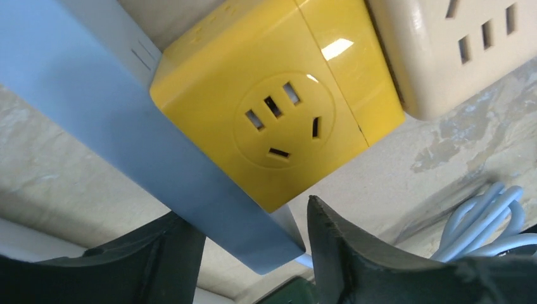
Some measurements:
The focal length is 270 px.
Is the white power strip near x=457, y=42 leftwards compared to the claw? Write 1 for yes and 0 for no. 0
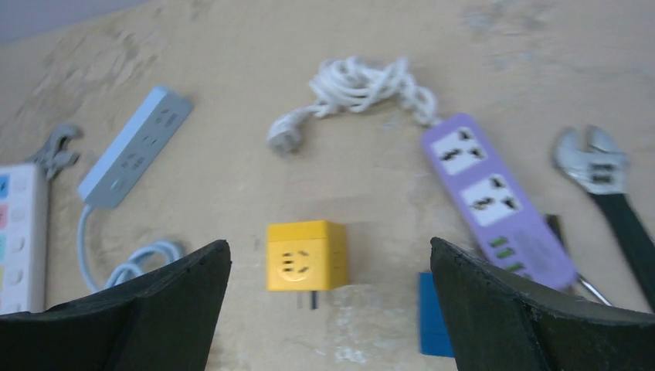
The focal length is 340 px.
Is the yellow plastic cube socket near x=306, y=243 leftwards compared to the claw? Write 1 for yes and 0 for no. 1
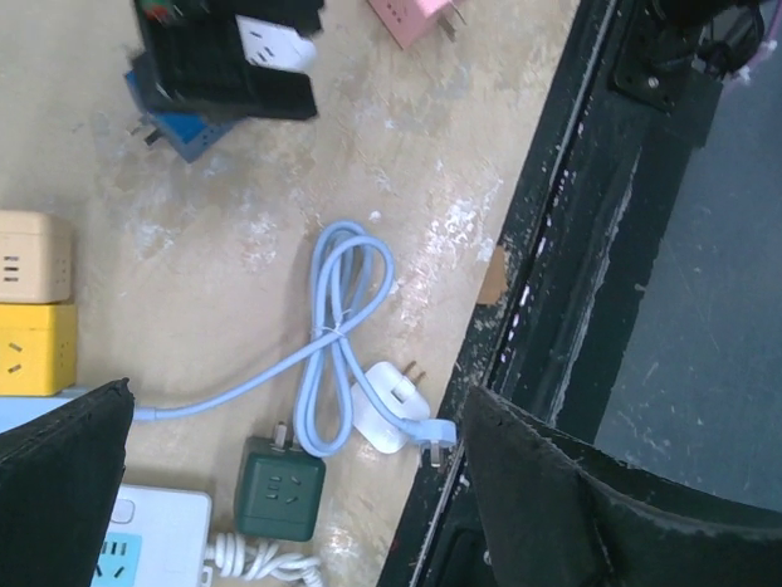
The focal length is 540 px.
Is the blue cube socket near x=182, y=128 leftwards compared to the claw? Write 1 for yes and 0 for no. 1
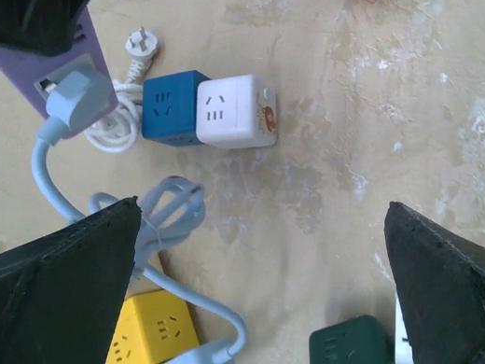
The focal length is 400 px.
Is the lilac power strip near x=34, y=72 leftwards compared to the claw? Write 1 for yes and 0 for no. 1
